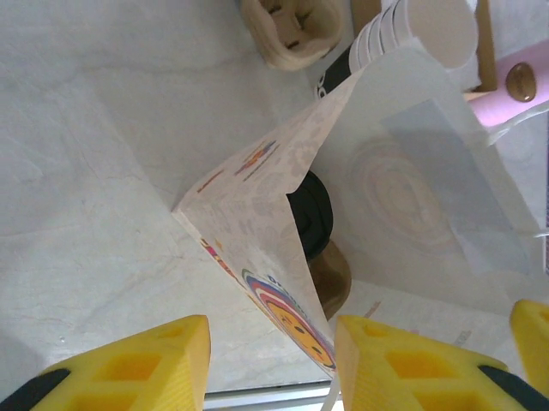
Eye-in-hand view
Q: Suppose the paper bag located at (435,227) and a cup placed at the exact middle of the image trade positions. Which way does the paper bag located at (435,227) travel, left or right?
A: left
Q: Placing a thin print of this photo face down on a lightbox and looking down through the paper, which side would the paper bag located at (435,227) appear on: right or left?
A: left
